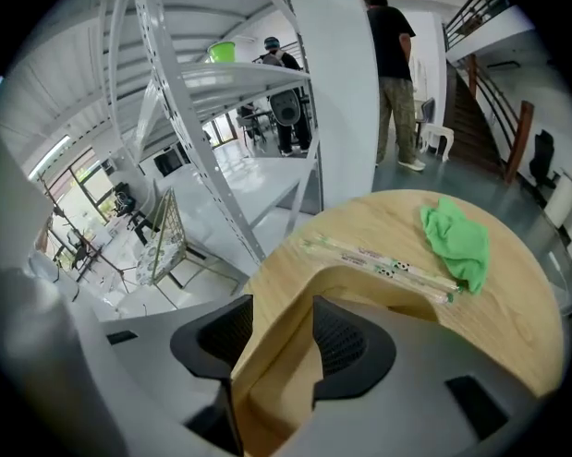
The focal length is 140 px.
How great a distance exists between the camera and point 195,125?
0.174 m

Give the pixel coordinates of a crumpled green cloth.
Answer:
[455,239]

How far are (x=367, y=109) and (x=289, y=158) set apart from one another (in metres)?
0.504

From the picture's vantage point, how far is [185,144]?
0.199 metres

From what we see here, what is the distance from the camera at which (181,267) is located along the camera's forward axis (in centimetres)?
117.1

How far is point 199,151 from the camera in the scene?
198 millimetres

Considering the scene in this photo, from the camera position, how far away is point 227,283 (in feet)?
3.257

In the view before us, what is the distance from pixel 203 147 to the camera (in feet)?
0.660

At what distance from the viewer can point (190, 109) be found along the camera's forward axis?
156mm

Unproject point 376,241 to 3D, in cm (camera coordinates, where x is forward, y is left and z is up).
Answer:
(17.5, -12.7, -1.9)

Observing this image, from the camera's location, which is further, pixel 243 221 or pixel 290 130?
pixel 290 130

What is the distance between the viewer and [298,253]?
0.643 feet

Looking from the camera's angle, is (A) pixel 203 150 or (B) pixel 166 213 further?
(B) pixel 166 213

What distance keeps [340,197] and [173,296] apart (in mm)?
1502

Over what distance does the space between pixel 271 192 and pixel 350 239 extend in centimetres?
41.4

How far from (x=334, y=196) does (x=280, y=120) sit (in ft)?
4.860

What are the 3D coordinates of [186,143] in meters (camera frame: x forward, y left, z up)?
(0.195, 0.180, 0.152)

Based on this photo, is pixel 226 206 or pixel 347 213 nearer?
pixel 347 213
